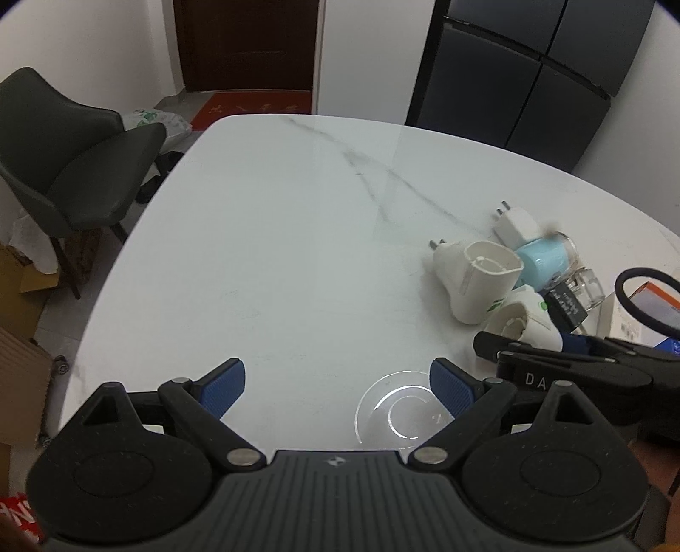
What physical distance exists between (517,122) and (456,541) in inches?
54.72

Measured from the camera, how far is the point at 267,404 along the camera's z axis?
0.198 m

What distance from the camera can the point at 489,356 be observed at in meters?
0.192

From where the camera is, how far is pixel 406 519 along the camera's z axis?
0.140ft

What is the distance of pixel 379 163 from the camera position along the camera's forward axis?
13.25 inches

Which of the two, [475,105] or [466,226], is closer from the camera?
[466,226]

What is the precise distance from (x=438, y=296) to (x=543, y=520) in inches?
8.88

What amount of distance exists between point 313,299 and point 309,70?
1.974 m

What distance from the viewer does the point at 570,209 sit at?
0.351 m

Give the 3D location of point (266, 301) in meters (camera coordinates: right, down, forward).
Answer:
(-0.055, 0.007, 0.236)

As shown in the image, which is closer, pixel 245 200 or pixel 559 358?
pixel 559 358

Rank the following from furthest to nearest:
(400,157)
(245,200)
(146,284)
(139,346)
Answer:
(400,157) > (245,200) > (146,284) > (139,346)

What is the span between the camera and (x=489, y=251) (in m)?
0.219

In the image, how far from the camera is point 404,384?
0.214 metres

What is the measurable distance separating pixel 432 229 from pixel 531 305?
0.413 feet

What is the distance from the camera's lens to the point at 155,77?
1.439 meters

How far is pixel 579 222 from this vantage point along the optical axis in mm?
340

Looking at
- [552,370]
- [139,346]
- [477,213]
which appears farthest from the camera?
[477,213]

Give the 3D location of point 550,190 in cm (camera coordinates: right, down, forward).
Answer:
(30.2, -14.7, 36.6)

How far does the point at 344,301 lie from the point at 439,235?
0.389ft

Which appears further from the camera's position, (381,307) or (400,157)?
(400,157)

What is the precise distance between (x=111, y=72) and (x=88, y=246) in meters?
0.982

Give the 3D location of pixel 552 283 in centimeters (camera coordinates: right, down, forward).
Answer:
(19.3, -0.8, 24.2)
